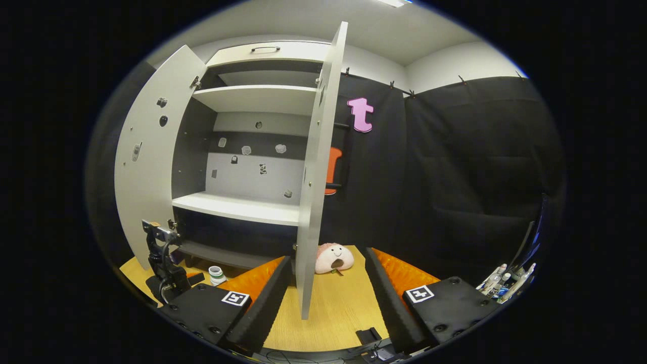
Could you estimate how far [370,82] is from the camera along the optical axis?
3.086 ft

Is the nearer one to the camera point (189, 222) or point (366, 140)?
point (189, 222)

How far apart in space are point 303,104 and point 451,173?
877 millimetres

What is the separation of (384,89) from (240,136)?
1.084 m

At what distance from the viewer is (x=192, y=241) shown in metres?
0.452

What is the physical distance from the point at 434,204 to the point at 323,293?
0.816 m

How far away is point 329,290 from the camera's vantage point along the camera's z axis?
530mm

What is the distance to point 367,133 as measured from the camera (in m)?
0.955

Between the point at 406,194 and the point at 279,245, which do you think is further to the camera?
the point at 406,194

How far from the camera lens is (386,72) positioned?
4.206 feet

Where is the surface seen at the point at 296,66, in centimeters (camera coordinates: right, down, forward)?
(-10.4, -52.2, 45.1)

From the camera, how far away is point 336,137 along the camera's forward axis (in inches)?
36.09

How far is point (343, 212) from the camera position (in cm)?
97.0

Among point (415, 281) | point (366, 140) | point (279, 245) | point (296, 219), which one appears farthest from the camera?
point (366, 140)

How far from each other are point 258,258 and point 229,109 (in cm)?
74.6

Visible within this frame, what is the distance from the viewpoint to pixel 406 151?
1.015 m

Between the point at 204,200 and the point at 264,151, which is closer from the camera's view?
the point at 204,200

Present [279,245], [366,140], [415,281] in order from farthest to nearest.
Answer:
[366,140] → [279,245] → [415,281]

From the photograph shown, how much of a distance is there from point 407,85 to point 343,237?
1.985m

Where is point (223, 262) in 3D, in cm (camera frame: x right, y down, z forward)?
(-36.1, 31.2, 43.1)

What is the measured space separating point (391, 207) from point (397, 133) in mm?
581

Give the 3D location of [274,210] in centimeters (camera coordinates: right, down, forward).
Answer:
(-16.9, 9.5, 52.4)

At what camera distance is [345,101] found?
2.989ft
